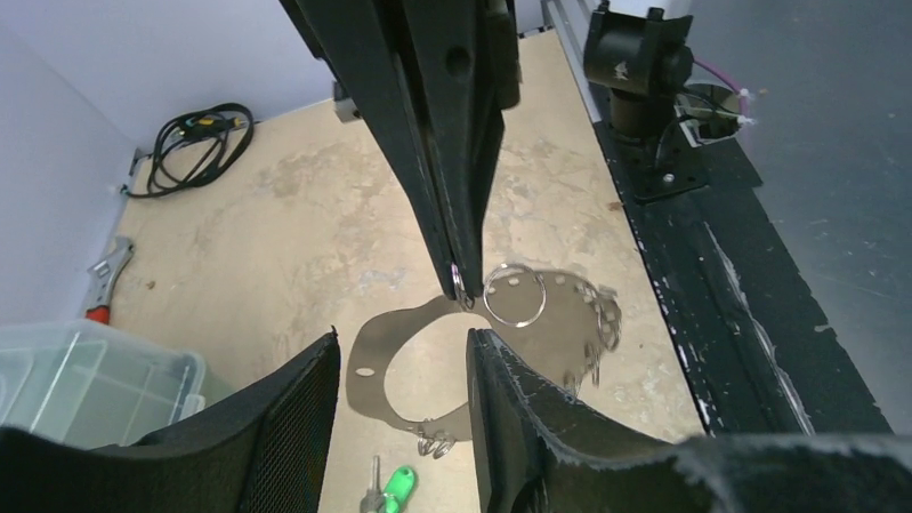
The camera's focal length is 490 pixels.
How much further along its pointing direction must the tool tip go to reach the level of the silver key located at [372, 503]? 0.041 m in the pointing direction.
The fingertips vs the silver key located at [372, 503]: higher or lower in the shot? In the shot, the fingertips appear higher than the silver key located at [372, 503].
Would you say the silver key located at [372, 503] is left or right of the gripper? Easy: left.
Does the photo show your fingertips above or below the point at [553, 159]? The fingertips appear below the point at [553, 159] in the photo.
